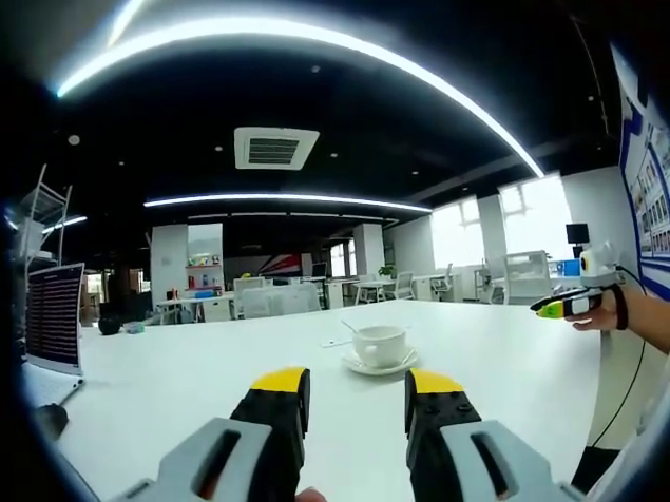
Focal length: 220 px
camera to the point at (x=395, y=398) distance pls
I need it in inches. 10.1 in.
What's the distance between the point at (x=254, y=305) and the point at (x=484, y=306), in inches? 44.8 in.
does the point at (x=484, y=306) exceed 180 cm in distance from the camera No.
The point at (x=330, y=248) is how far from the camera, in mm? 6049 mm.
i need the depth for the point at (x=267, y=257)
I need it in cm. 544.5 cm.
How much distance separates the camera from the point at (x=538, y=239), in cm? 295.2 cm.
